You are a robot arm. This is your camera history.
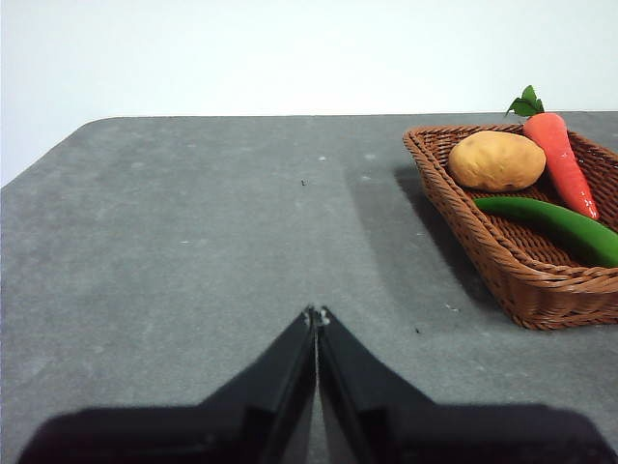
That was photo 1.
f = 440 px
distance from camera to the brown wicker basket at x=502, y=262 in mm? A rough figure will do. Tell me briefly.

276 millimeters or so.

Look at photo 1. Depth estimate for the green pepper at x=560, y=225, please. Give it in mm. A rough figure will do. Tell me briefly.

Looks like 362 millimeters.

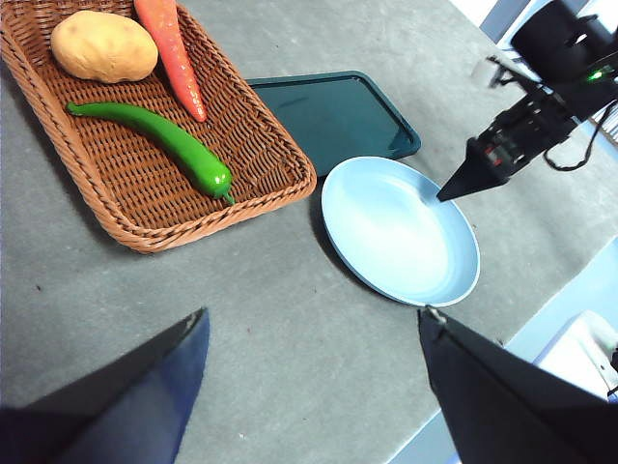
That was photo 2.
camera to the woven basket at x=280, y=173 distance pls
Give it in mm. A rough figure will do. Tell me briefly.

Roughly 437 millimeters.

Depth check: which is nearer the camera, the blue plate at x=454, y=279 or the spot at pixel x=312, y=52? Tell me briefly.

Closer: the blue plate at x=454, y=279

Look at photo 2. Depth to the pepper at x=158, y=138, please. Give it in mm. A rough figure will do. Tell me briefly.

Estimated at 398 millimeters.

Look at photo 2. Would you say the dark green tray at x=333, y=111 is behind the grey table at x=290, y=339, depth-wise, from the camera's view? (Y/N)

Y

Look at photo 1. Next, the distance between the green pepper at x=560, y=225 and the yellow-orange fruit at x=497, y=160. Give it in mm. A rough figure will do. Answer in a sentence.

It's about 98 millimeters.

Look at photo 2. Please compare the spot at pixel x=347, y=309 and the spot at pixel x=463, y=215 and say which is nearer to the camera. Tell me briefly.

The spot at pixel x=347, y=309, I think.

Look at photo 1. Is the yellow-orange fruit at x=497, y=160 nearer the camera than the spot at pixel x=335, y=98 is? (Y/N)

Y

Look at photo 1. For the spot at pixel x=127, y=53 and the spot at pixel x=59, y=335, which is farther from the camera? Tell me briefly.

The spot at pixel x=127, y=53.

